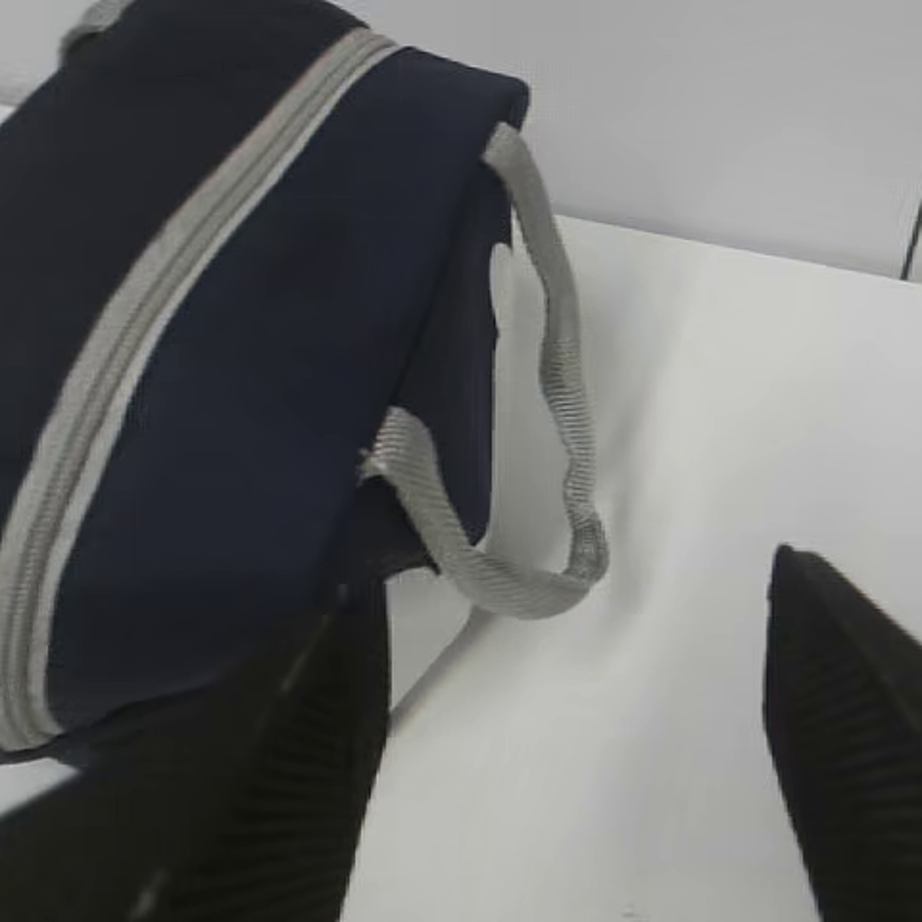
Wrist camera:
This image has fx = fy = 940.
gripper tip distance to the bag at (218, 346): 13cm
